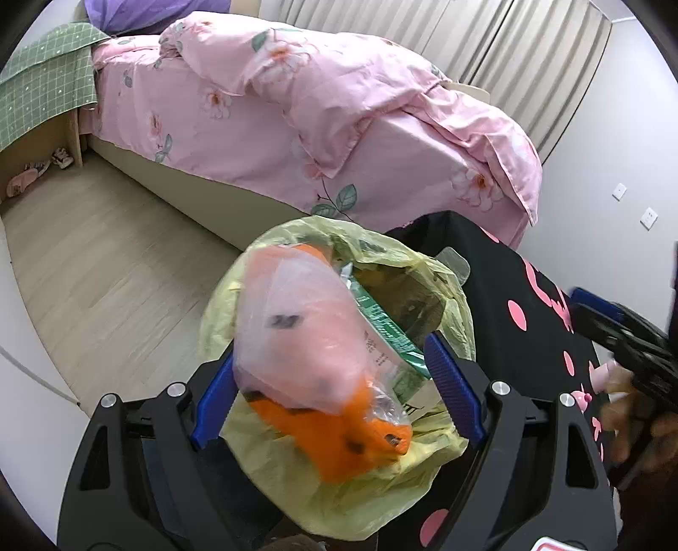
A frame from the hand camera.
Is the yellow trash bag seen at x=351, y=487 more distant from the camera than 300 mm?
no
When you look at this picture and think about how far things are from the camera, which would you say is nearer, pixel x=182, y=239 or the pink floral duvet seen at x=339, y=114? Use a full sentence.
Between pixel x=182, y=239 and the pink floral duvet seen at x=339, y=114, the one that comes first in depth is the pink floral duvet seen at x=339, y=114.
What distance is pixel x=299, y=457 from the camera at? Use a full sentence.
Pixel x=299, y=457 has a depth from the camera of 114 mm.
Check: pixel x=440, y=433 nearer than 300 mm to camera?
yes
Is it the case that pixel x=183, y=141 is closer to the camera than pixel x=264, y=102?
no
